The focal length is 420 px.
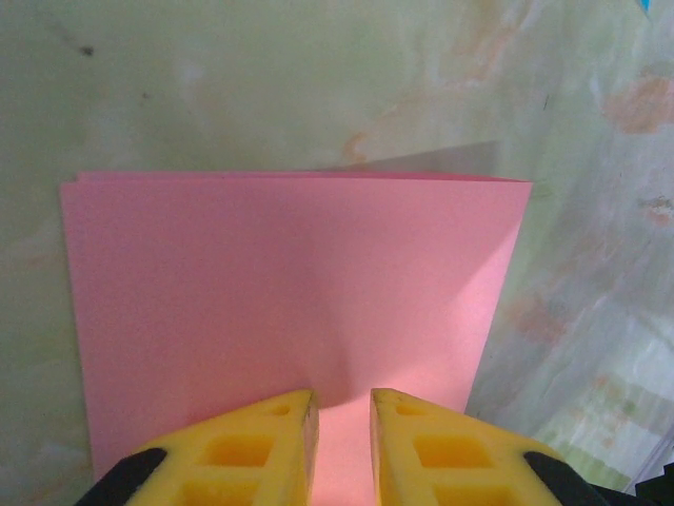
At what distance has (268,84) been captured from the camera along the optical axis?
6.7cm

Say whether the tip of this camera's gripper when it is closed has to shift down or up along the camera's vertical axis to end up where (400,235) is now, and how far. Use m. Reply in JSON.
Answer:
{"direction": "up", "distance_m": 0.033}

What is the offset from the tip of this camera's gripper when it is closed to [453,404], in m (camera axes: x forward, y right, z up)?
(0.038, 0.037, -0.019)

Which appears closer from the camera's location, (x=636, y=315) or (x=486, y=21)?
(x=486, y=21)

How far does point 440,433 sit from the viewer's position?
70 mm

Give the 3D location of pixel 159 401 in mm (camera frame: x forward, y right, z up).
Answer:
(68, -30, -25)

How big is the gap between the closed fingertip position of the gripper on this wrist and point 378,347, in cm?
1.2

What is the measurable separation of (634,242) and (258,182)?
22.1 centimetres

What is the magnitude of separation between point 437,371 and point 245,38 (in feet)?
0.32

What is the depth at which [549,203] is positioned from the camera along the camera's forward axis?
140 millimetres

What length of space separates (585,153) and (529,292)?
0.177ft

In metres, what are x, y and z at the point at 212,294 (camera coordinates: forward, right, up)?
(0.068, -0.021, -0.007)

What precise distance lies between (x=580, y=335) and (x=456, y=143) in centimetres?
14.7

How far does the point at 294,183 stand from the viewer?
71 mm

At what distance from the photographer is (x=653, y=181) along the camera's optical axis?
0.20 metres

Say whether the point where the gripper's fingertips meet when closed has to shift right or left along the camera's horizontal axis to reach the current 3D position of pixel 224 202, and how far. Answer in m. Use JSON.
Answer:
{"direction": "left", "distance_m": 0.019}

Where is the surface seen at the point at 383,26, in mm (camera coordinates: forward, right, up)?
(78, 9, 43)

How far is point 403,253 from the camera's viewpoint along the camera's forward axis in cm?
9.2

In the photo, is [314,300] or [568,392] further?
[568,392]

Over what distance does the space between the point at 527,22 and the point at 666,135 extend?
0.470 feet

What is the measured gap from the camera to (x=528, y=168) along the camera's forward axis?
0.411 feet

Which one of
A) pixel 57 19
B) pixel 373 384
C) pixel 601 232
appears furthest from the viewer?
pixel 601 232

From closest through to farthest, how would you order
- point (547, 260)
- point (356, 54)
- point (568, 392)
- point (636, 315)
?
1. point (356, 54)
2. point (547, 260)
3. point (568, 392)
4. point (636, 315)

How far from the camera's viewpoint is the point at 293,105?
7.1 centimetres

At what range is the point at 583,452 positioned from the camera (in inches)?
10.38

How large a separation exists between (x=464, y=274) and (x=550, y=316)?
8.0cm

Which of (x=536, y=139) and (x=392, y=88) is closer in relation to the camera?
(x=392, y=88)
